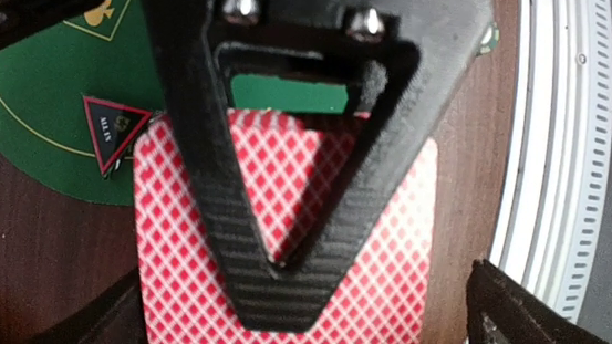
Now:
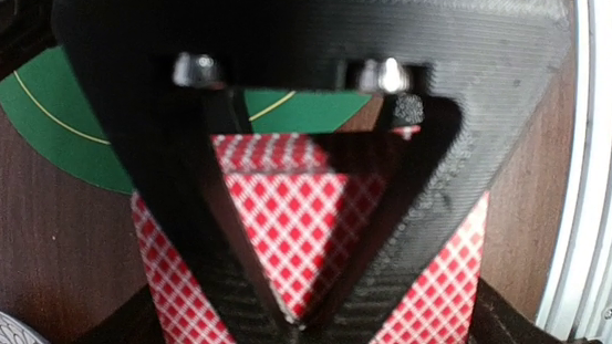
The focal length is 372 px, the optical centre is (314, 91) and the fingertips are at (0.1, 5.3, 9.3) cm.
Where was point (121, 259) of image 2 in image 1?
[69, 264]
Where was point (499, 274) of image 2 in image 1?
[429, 303]
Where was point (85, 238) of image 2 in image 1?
[35, 239]
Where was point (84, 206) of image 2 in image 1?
[38, 207]
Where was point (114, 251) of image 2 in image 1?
[63, 255]
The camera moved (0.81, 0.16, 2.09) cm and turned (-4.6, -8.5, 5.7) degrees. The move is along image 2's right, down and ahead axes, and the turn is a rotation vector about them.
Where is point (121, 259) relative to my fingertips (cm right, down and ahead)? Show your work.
Match in image 1: (69, 264)
Lens distortion: too large to triangulate
Depth by eye: about 25.1 cm
Right of the camera: about -15.6 cm
Down from the camera: about 13.5 cm
Offset = (right, down, depth) - fingertips = (-15.6, 13.5, 25.1) - (0.1, 5.3, 9.3) = (-15.7, 8.2, 15.8) cm
Would closing now pinch that exact spot? no
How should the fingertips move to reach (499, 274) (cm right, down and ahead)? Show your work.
Match in image 1: (429, 303)
Lens distortion: too large to triangulate
Depth by eye: about 22.9 cm
Right of the camera: about 13.6 cm
Down from the camera: about 13.5 cm
Offset = (right, down, depth) - fingertips = (13.6, 13.5, 22.9) - (0.1, 5.3, 9.3) = (13.5, 8.2, 13.6) cm
Would closing now pinch that exact spot? no
